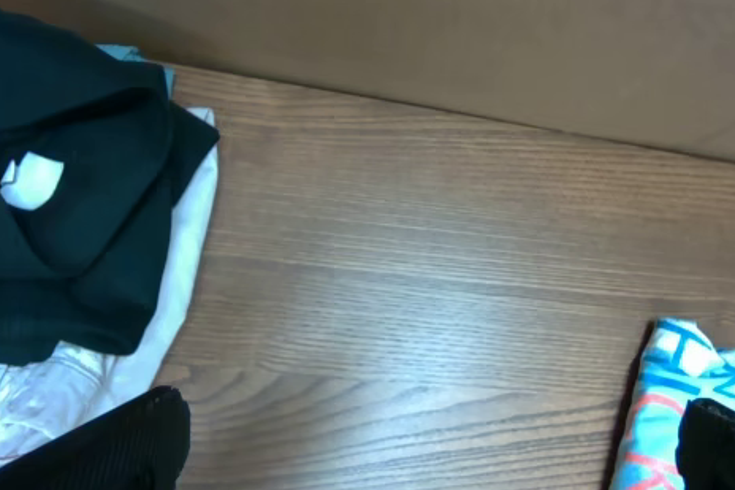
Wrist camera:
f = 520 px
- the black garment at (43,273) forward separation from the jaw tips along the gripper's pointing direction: 161 mm.
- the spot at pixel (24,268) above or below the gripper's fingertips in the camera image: Above.
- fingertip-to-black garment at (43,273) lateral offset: Left by 207 mm.
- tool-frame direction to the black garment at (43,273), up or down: Down.
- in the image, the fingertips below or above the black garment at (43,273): Below.
